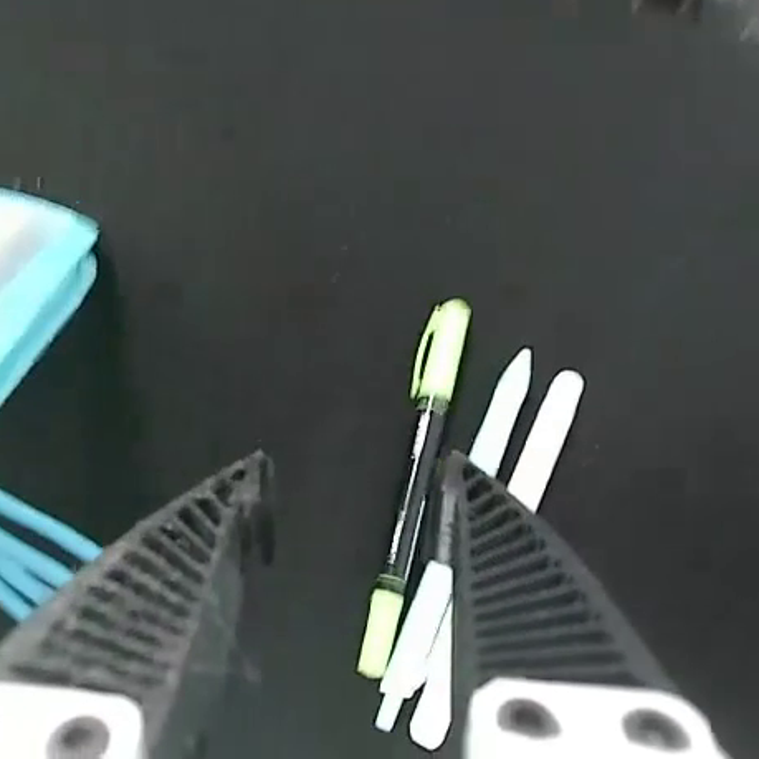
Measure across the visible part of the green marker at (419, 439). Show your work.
Real size ≈ 13.9 cm
Endpoints: (364, 675), (452, 299)
Size in the image = √((452 - 364)² + (675 - 299)²) = 386 px
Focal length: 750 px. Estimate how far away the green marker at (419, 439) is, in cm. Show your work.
Distance from the camera = focal length × real size / size in the image = 750 × 13.9 / 386 = 27.0 cm
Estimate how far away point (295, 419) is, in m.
0.275
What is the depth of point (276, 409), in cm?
27.5
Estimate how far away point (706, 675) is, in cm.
25.3
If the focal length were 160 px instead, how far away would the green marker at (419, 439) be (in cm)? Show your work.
Distance from the camera = focal length × real size / size in the image = 160 × 13.9 / 386 = 5.8 cm
